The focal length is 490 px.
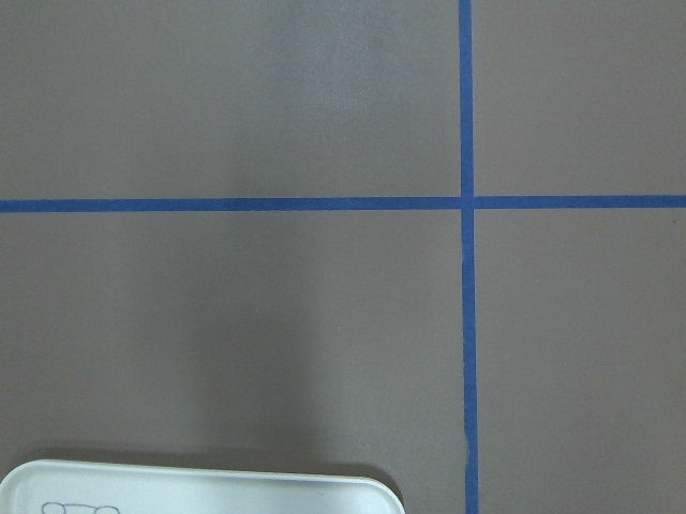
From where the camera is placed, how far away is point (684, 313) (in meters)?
0.381

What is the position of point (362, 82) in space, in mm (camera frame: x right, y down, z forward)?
(15, -137, 392)

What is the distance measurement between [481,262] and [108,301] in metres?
0.293

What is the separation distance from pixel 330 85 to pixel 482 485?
1.091ft

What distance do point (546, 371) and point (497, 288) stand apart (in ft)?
0.240

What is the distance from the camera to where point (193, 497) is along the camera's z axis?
1.232 ft

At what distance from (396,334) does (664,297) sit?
21.0 centimetres

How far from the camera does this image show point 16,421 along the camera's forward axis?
383 mm

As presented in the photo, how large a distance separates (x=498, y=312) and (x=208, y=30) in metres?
0.320

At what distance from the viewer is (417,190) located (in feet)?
1.272

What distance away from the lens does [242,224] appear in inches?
15.28

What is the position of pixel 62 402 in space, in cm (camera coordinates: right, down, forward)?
(-21.8, 11.4, 38.4)

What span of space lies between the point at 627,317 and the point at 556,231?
8.5cm

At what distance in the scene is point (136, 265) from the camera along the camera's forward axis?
38.8cm

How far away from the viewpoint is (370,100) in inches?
15.39

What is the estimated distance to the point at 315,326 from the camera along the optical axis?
0.384 metres

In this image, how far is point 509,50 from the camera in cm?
39.1

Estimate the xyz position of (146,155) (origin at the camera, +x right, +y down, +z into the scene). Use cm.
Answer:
(-15.6, -7.9, 39.1)
